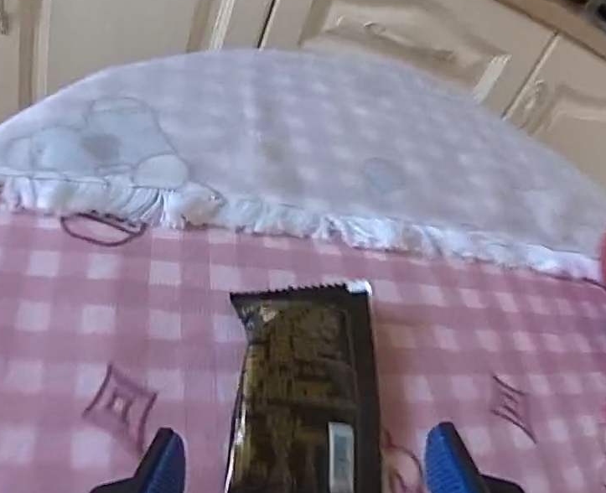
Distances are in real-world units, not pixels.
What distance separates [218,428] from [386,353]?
0.077 metres

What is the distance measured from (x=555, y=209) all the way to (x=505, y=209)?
0.196 ft

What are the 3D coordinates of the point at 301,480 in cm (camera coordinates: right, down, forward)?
(-0.1, 7.3, 14.9)

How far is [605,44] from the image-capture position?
681 millimetres

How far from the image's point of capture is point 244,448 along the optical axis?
151mm

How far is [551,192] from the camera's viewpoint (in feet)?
1.164

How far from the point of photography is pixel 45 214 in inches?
7.66

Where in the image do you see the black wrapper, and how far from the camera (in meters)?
[304,410], 0.163 meters

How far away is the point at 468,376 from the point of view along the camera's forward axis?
0.681ft

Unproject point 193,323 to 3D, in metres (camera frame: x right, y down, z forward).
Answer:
(-0.040, 0.027, 0.183)

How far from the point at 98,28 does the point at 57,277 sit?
0.610m

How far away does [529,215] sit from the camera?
316mm

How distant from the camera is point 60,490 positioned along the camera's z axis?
0.126 metres

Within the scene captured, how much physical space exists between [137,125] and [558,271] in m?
0.251

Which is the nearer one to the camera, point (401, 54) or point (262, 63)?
point (262, 63)

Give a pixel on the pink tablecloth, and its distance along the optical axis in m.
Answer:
(32, 334), 0.158 m

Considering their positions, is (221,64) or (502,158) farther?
(502,158)

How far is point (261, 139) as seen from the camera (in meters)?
0.275

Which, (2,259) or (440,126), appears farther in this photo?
(440,126)
